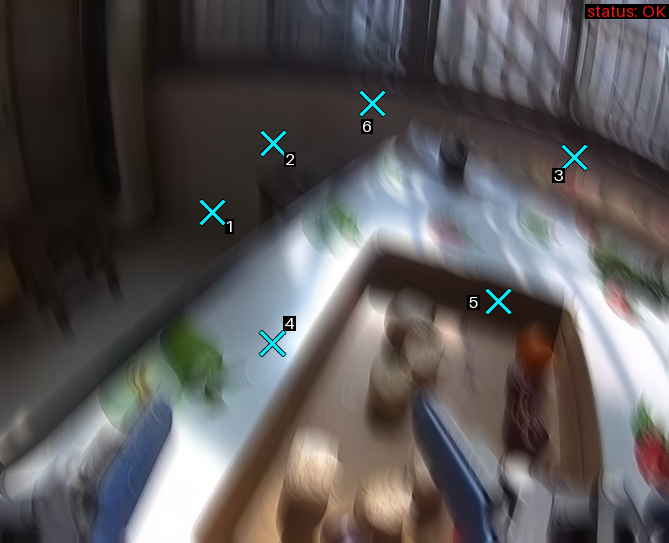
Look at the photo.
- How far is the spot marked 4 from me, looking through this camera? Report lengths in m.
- Approx. 0.27 m.
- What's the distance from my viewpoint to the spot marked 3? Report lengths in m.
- Approx. 1.08 m.
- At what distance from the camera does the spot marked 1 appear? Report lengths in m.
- Approx. 1.86 m.
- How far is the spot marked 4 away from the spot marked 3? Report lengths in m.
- Approx. 1.31 m.
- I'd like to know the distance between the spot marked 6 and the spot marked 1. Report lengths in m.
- Approx. 1.03 m.
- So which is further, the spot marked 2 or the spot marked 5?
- The spot marked 2.
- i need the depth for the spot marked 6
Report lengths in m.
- Approx. 1.29 m.
